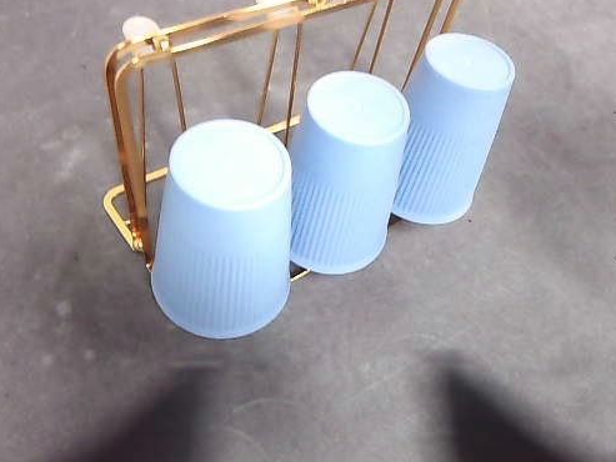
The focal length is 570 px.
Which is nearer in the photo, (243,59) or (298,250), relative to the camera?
(298,250)

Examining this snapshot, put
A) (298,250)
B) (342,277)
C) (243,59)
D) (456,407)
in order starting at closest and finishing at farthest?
(456,407), (298,250), (342,277), (243,59)

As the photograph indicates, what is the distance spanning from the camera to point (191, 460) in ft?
1.087

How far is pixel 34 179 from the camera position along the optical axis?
41.9 cm

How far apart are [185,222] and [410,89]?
16.6 cm

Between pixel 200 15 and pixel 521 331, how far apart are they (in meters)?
0.404

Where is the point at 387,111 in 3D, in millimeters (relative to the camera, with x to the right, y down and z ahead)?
(43, -64, 303)

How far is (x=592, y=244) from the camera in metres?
0.479

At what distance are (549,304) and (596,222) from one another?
10.6 centimetres

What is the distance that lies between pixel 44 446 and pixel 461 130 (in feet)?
0.996

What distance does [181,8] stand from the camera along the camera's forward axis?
0.549 m

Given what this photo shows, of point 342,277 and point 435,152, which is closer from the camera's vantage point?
point 435,152

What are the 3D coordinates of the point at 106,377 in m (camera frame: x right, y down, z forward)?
(-0.123, 0.090, 0.351)

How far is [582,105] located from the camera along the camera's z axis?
57.6 cm

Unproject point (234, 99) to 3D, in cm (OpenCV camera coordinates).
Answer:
(-6.4, -11.5, 49.6)

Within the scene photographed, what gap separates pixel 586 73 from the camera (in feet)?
1.990

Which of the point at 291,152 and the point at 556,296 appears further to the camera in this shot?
the point at 556,296

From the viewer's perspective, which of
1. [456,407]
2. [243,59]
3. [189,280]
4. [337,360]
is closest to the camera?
[456,407]

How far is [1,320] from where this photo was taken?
36.0 cm

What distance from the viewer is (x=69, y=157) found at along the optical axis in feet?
1.425

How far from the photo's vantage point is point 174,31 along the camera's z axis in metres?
0.269

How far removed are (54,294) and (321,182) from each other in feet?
0.647

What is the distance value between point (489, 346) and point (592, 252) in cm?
14.2
